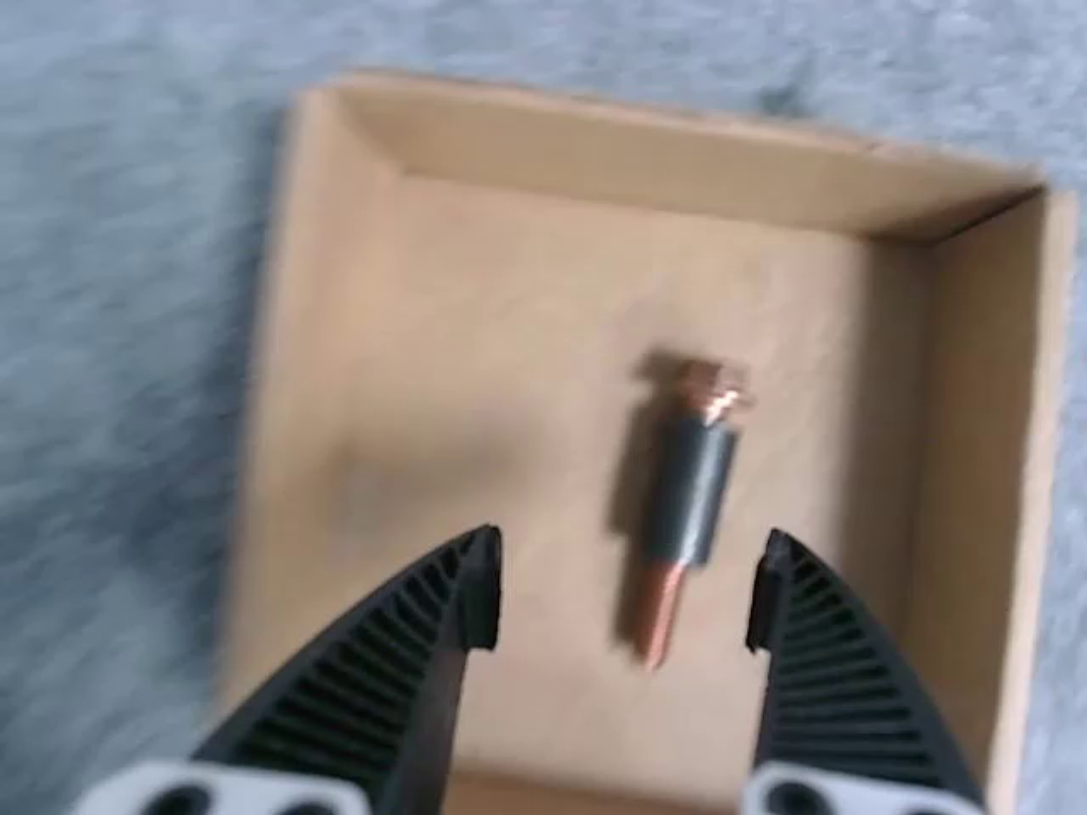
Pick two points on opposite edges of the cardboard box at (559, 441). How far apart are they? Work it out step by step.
Actual size ≈ 16.0 cm
Opposite edges: (256, 403), (1048, 504)
Size in pixels = √((1048 − 256)² + (504 − 403)²) = 798 px
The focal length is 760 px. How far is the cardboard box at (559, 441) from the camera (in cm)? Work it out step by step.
Depth = focal length × actual size ÷ size in pixels = 760 × 16.0 ÷ 798 = 15.2 cm
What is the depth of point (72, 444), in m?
0.193
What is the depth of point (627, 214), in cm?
19.3
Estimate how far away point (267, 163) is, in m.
0.198
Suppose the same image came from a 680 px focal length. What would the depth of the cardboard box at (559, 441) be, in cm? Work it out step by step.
Depth = focal length × actual size ÷ size in pixels = 680 × 16.0 ÷ 798 = 13.6 cm
